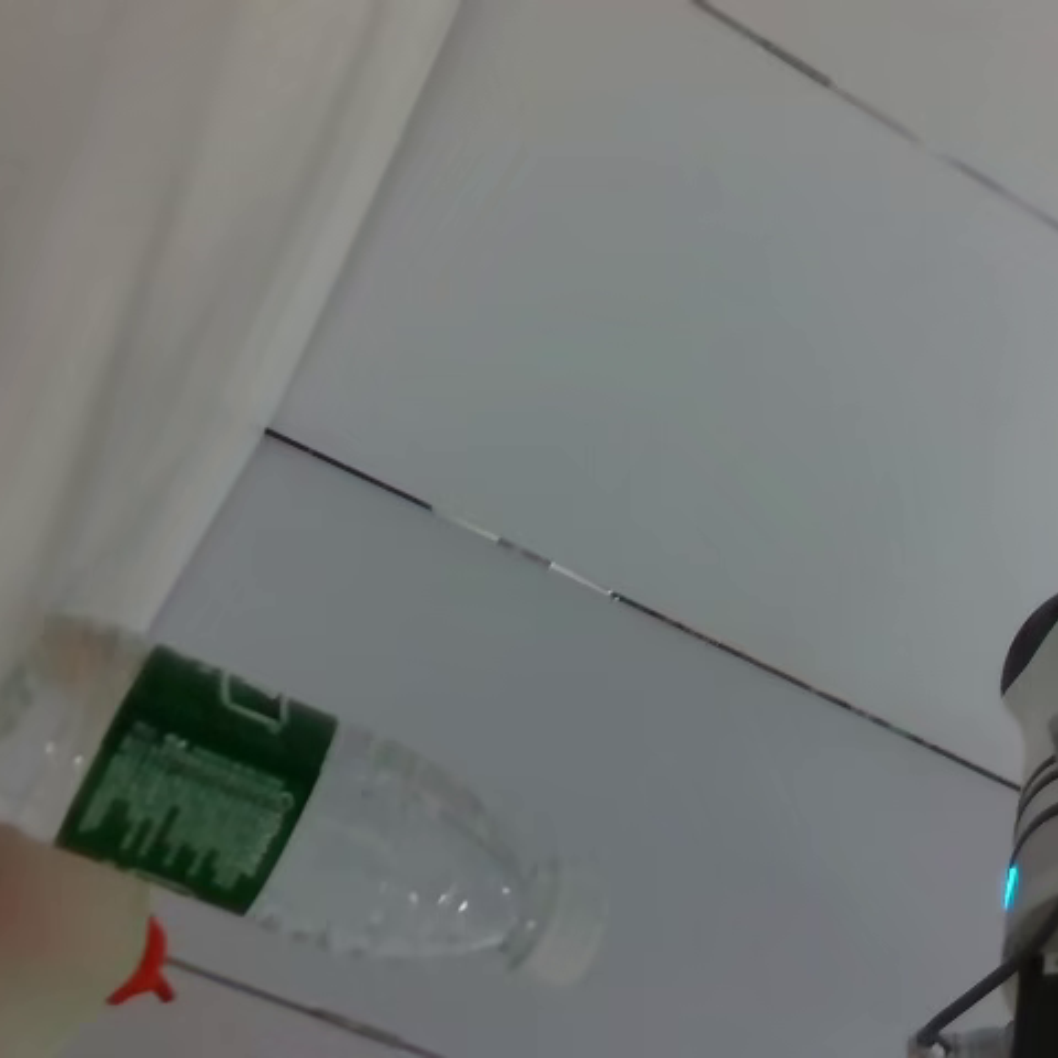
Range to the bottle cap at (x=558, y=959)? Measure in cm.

Maybe 39.4cm.

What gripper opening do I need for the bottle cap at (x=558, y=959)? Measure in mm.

It measures about 17mm.

